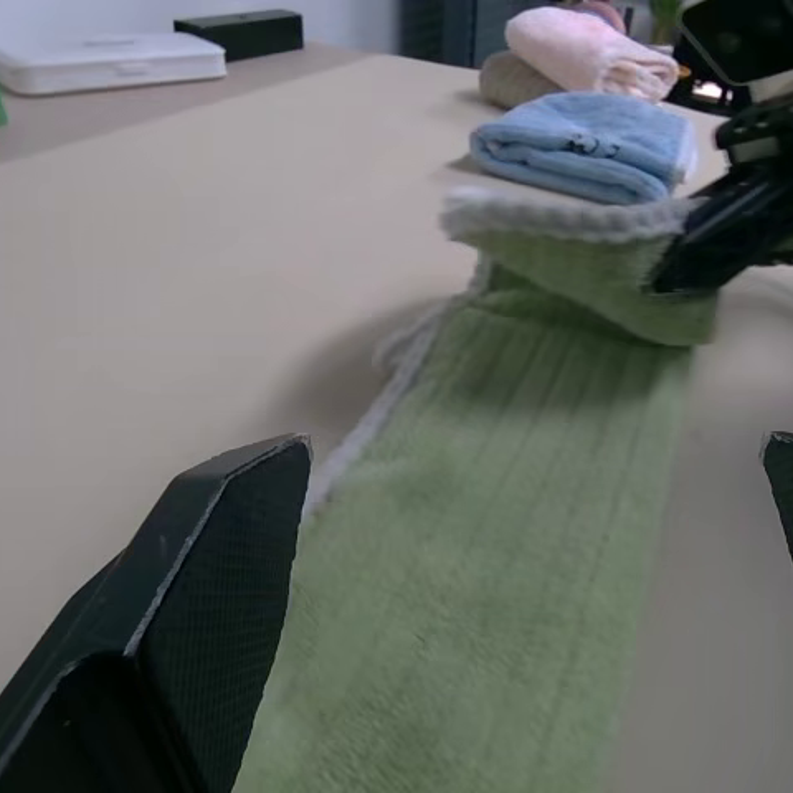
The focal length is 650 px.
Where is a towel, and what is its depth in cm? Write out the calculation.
Position in the image: (600, 147)
Edge pixels: (473, 133), (695, 158)
Span in the image = √((695 − 473)² + (158 − 133)²) = 223 px
Real span ≈ 16.8 cm
Depth = focal length × real span / span in the image = 650 × 16.8 / 223 = 49.0 cm
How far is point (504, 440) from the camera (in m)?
0.236
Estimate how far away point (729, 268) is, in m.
0.224
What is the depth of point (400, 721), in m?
0.153
